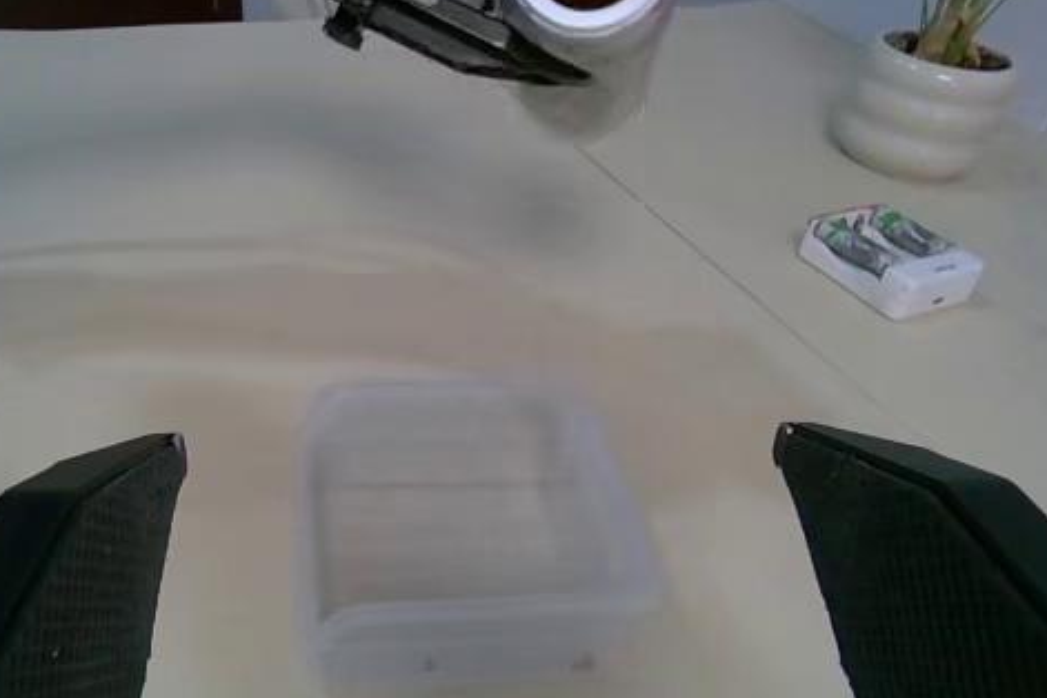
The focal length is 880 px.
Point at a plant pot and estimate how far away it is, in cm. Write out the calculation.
Pixel: (916, 118)
Edge pixels: (861, 77), (988, 136)
Size in the image = √((988 − 861)² + (136 − 77)²) = 140 px
Physical size ≈ 9.6 cm
Depth = focal length × physical size ÷ size in the image = 880 × 9.6 ÷ 140 = 60.3 cm
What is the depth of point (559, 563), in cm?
32.2
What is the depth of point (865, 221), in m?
0.533
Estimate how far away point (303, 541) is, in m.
0.320
